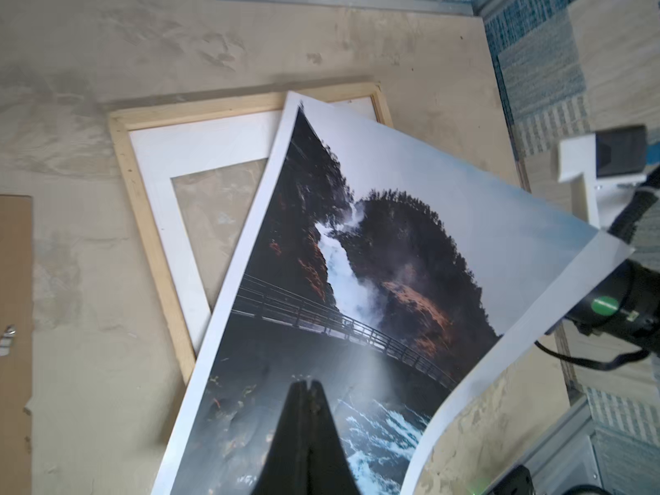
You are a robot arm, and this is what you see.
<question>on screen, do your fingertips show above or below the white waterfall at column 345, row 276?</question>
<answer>below</answer>
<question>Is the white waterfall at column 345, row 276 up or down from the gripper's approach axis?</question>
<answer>down</answer>
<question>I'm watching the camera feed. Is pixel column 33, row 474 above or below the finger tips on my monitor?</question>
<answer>below</answer>
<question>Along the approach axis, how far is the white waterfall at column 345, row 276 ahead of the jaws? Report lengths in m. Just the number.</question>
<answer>0.216</answer>
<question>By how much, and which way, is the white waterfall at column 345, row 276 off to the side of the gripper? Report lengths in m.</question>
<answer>right: 0.049</answer>
